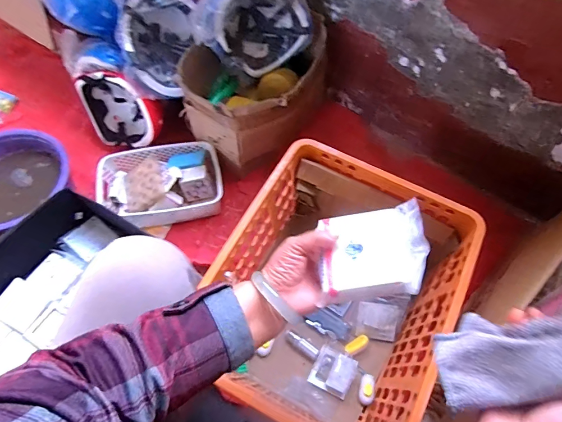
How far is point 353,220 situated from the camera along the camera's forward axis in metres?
0.398

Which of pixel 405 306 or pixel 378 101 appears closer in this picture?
pixel 405 306

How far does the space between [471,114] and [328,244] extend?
672 mm

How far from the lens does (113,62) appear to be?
930 mm

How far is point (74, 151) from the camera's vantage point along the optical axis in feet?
3.517

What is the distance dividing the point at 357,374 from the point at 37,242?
0.769 metres

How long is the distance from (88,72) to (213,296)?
33.33 inches

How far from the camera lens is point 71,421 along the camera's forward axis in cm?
25.0

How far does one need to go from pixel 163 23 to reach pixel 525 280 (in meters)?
1.002

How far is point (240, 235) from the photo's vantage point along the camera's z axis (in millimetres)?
629

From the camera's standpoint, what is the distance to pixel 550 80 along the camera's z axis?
2.210ft

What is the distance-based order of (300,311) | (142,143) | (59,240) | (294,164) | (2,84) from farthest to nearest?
(2,84) > (142,143) > (59,240) > (294,164) > (300,311)

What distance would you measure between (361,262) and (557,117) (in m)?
0.652

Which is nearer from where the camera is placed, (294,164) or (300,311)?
(300,311)

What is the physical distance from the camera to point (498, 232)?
87.8 cm

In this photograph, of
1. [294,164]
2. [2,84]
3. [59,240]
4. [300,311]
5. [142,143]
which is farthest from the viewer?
[2,84]

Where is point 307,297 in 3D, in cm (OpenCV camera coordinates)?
(3.0, 9.5, 37.5)

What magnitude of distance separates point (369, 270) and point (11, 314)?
836 millimetres

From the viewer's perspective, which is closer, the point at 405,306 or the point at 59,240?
the point at 405,306

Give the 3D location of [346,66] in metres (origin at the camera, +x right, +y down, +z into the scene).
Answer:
(0.183, -0.393, 0.980)

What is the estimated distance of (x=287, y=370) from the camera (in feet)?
2.501

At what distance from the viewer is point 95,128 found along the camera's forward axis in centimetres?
107.0

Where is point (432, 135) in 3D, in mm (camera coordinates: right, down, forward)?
(420, -205, 960)
